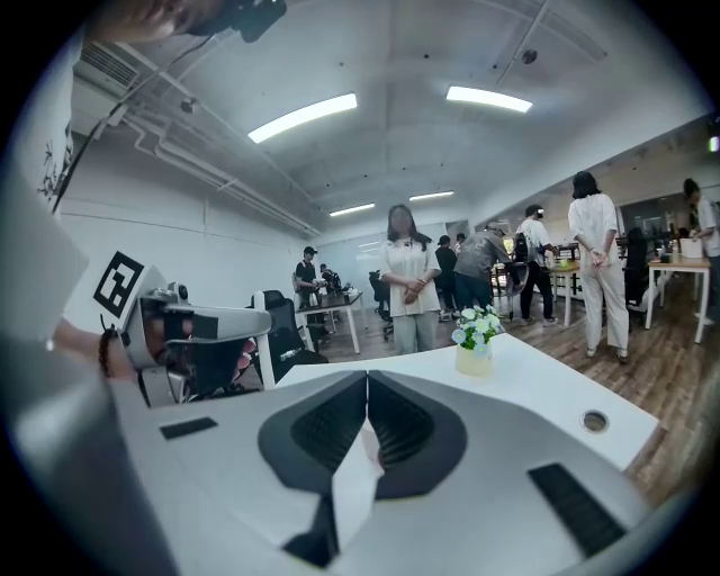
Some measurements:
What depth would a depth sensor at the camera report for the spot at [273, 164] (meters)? 2.08 meters
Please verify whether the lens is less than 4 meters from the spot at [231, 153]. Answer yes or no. yes
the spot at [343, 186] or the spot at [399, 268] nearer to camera the spot at [399, 268]
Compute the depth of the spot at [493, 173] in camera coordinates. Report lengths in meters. 3.09 meters
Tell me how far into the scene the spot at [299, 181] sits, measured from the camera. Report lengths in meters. 3.69 meters
